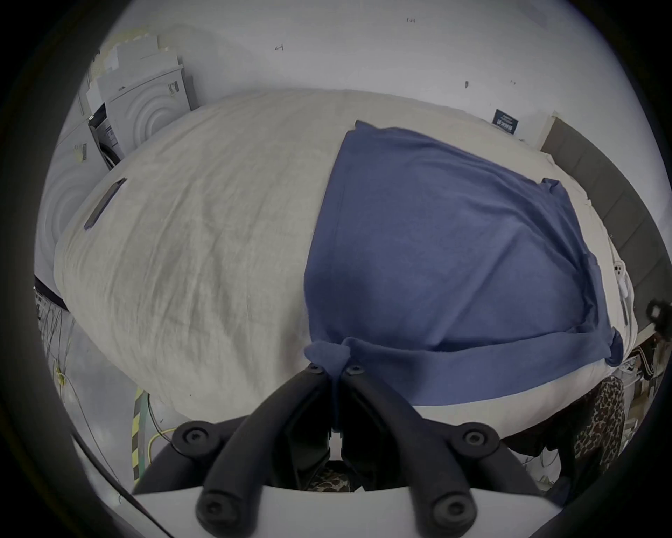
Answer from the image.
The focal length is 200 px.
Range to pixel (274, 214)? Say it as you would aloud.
nineteen centimetres
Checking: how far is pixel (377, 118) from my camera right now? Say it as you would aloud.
thirty-six centimetres
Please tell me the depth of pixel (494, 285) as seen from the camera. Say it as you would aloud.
sixteen centimetres
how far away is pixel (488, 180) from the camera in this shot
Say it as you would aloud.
twenty-five centimetres
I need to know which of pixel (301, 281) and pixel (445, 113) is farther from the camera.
pixel (445, 113)
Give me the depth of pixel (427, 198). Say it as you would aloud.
twenty-two centimetres
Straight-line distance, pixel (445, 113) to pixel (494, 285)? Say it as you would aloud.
seventy-eight centimetres
